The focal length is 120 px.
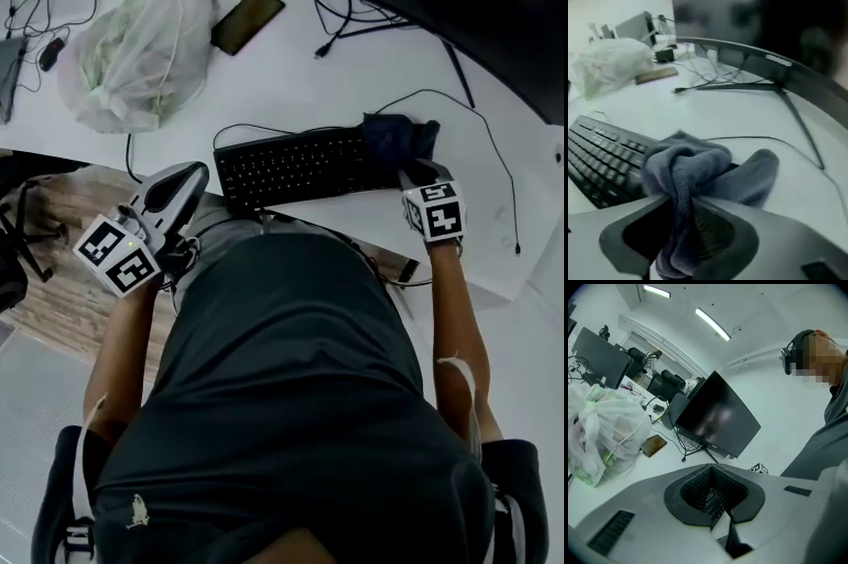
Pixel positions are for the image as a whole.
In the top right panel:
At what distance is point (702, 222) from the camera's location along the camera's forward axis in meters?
0.086

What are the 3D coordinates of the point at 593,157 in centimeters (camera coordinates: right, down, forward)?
(-19.8, 3.3, 14.7)

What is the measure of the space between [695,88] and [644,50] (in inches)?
10.04

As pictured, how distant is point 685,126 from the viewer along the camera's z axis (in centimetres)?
22.3

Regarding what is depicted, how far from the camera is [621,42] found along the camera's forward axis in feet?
0.847

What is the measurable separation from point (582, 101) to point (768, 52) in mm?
579

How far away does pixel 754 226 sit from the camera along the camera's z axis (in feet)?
0.186

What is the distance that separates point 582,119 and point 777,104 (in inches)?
19.90

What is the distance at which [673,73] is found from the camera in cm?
35.1

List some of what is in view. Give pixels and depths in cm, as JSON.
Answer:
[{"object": "keyboard", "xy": [602, 156], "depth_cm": 14.9}]

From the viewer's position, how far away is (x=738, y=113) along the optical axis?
0.249m

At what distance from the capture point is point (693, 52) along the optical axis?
17.79 inches

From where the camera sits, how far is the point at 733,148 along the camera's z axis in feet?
0.659

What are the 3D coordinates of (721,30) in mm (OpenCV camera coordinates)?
(39, -234, 204)

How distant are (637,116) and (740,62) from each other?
0.360 metres

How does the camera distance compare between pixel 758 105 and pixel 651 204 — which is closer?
pixel 651 204

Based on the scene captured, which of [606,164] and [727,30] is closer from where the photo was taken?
[606,164]

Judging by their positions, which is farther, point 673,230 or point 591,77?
point 591,77
